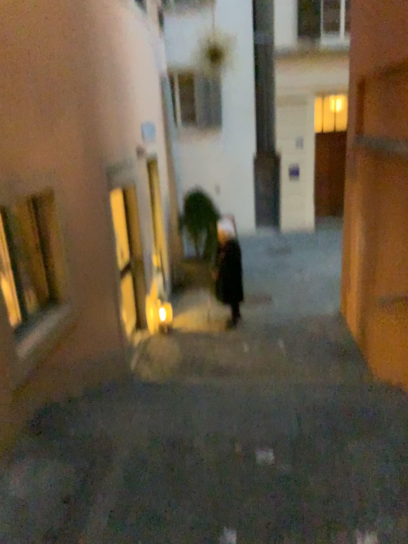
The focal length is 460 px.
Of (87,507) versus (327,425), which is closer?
(87,507)

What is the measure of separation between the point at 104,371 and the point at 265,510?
2.64 m

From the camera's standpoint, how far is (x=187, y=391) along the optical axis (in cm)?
339

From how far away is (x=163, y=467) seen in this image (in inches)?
97.8

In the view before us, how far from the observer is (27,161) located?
3020 mm

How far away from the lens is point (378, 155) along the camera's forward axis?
14.9 feet

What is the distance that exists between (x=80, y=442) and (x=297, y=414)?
1357 mm

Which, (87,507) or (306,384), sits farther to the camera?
(306,384)

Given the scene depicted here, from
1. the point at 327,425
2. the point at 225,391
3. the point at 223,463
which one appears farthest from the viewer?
the point at 225,391

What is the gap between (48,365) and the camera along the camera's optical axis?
128 inches

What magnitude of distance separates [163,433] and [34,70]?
257cm

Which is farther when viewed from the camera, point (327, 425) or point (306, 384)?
point (306, 384)

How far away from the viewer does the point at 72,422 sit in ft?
9.66

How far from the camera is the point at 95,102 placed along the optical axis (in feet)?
14.8

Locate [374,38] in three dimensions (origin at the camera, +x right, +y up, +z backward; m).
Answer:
(1.58, 2.10, -4.20)

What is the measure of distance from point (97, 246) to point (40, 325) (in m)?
1.43

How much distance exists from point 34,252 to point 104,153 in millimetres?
1725

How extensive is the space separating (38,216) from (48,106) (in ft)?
2.69

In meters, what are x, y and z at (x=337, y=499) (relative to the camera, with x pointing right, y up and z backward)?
(0.65, -1.12, -2.19)

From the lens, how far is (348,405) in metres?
2.94

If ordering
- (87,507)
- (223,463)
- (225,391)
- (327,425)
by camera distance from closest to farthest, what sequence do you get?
(87,507) → (223,463) → (327,425) → (225,391)

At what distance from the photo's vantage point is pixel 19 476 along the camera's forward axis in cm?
247

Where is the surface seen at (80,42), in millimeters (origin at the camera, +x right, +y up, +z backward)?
(-1112, 2032, -4141)
